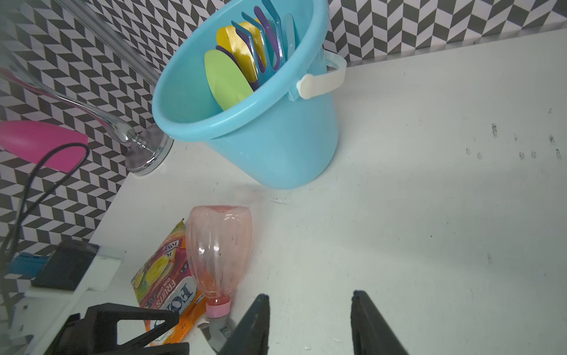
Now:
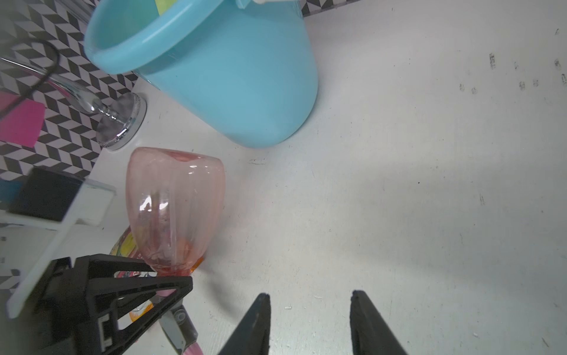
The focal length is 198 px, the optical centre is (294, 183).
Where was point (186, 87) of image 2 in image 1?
[234, 149]
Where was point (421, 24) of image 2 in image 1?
[430, 90]
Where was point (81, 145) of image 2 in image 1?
[109, 169]
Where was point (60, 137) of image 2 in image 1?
[93, 161]
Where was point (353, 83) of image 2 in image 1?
[370, 136]
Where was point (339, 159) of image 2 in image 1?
[357, 207]
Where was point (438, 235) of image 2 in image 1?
[449, 289]
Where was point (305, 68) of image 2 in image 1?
[329, 126]
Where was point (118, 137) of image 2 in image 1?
[146, 164]
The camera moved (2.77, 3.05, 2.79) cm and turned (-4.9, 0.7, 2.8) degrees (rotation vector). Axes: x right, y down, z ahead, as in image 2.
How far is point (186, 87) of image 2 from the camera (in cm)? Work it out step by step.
Same point in image 1: (234, 149)
Lens distortion: small, but non-square pixels can throw off triangulation
Depth: about 17.1 cm
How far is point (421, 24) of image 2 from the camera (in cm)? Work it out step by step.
Same point in image 1: (430, 90)
Lens distortion: small, but non-square pixels can throw off triangulation
Depth: about 27.3 cm
